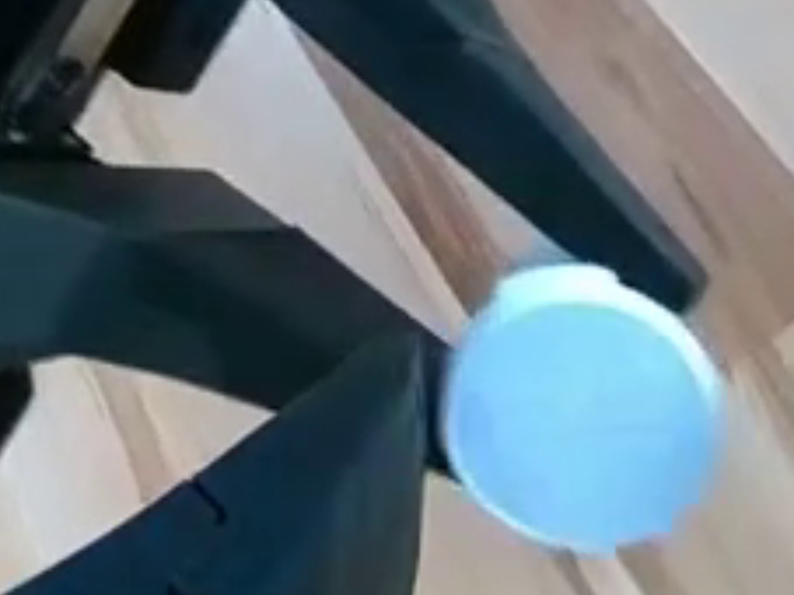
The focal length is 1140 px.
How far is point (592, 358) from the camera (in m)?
0.109
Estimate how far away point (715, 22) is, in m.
0.308
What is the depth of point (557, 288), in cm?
11.0
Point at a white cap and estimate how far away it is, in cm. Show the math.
Position in the image: (585, 386)
Edge pixels: (464, 337), (702, 491)
Size in pixels = sqrt((702 - 464)^2 + (491 - 337)^2) = 283 px
Real size: about 2.8 cm
Depth = focal length * real size / size in pixels = 1140 * 2.8 / 283 = 11.3 cm
